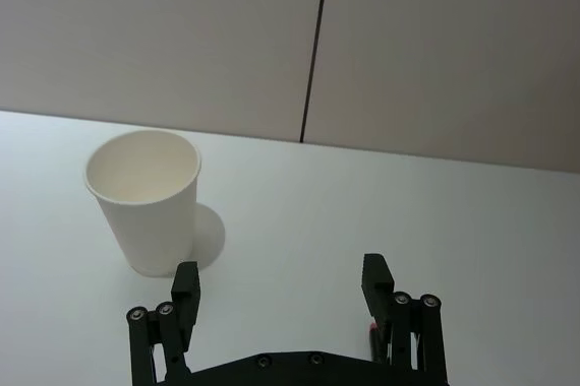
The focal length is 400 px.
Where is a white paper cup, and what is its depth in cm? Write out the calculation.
Location: (141, 175)
Edges: (134, 268), (145, 131)
Apparent size = √((145 − 134)² + (268 − 131)²) = 137 px
Actual size ≈ 12.6 cm
Depth = focal length × actual size / apparent size = 400 × 12.6 / 137 = 36.8 cm
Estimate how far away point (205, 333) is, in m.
0.33
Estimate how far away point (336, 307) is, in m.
0.35
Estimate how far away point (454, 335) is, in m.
0.34
